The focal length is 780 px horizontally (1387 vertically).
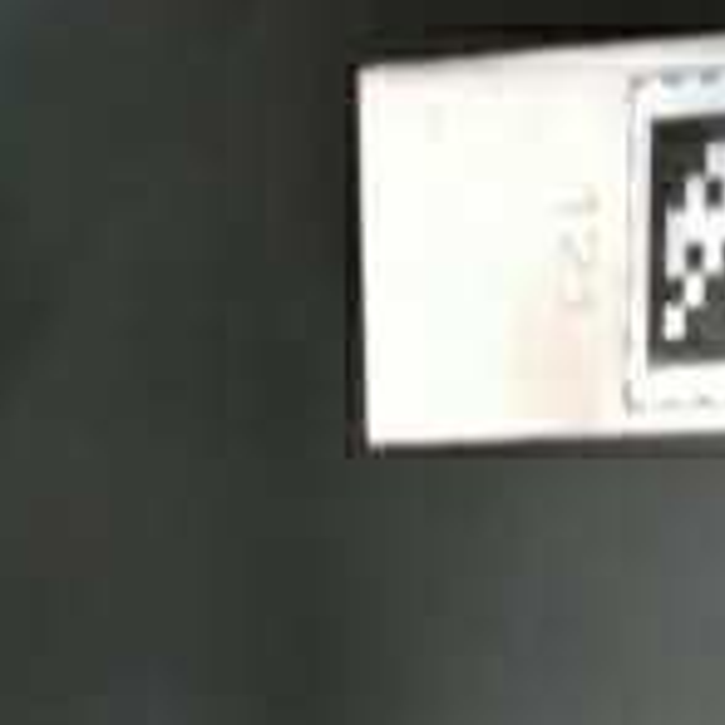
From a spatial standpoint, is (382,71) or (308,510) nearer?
(382,71)

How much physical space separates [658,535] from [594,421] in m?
0.042

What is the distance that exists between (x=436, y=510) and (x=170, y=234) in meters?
0.057

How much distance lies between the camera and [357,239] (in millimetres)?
141

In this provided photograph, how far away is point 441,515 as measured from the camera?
14.7 centimetres

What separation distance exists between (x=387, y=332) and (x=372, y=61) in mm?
38

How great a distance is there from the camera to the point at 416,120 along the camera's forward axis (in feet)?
0.352

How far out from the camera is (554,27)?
13.5 cm

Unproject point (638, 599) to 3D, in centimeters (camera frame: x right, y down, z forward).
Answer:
(5.2, 2.5, 14.6)

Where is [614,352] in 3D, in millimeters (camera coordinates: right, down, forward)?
(35, -1, 109)

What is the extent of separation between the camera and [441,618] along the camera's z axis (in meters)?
0.149

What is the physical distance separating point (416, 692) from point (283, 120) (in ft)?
0.218

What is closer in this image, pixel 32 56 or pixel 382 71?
pixel 382 71

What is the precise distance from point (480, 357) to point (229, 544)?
6.2 cm

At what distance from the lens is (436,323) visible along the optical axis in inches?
4.34

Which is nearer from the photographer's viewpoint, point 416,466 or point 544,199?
point 544,199

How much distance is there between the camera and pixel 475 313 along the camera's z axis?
11.0 centimetres

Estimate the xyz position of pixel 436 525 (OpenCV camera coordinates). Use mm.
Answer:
(14, 17, 147)

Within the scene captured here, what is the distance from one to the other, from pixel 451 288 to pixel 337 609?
55 millimetres

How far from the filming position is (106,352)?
0.148 m

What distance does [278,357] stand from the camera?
0.476ft
